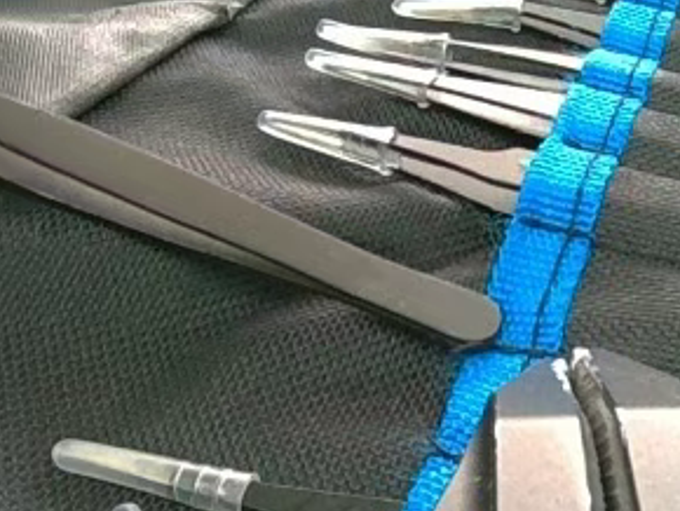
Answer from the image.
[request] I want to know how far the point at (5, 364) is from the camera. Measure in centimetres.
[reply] 13.0
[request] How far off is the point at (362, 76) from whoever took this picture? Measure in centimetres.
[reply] 17.4
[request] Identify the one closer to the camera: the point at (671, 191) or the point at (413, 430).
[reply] point at (413, 430)
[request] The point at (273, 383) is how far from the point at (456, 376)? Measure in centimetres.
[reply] 2.4
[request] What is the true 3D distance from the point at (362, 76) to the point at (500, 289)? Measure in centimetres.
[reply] 6.0
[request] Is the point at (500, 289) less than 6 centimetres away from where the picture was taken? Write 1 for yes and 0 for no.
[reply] 0
